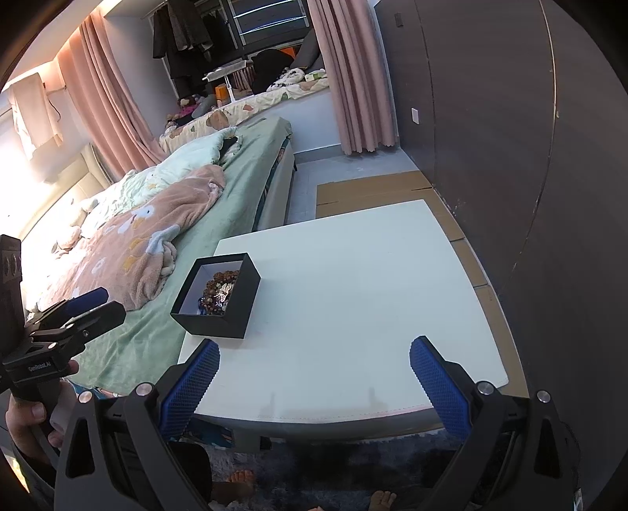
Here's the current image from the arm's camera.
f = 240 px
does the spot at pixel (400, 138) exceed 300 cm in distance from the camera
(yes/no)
no
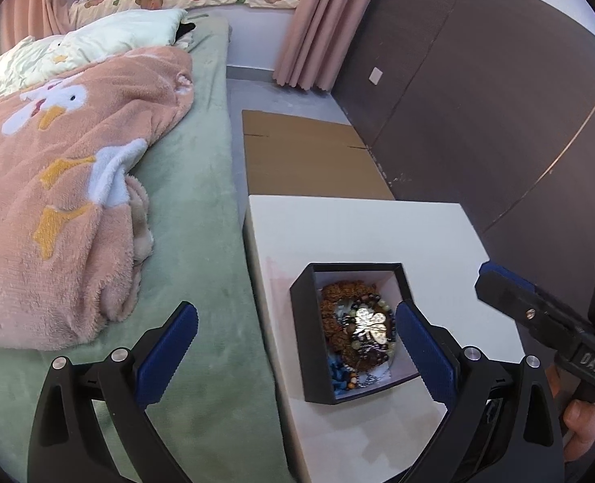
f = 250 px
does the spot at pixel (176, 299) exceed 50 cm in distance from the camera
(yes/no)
no
